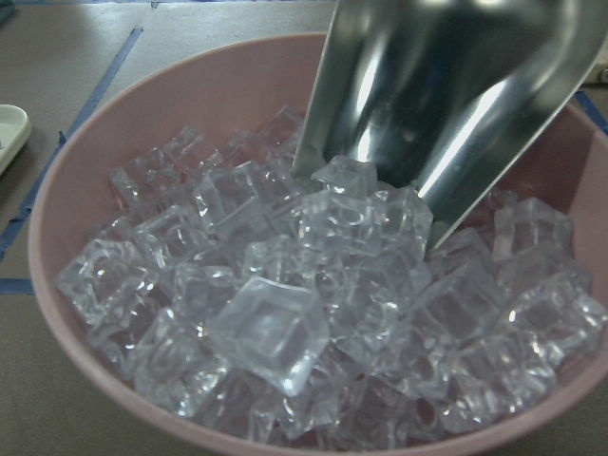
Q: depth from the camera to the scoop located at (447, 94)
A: roughly 183 mm
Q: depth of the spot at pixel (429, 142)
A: roughly 189 mm
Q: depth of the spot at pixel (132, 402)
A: roughly 100 mm
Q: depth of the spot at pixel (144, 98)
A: roughly 195 mm
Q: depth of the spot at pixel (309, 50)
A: roughly 225 mm
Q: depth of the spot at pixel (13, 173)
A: roughly 307 mm
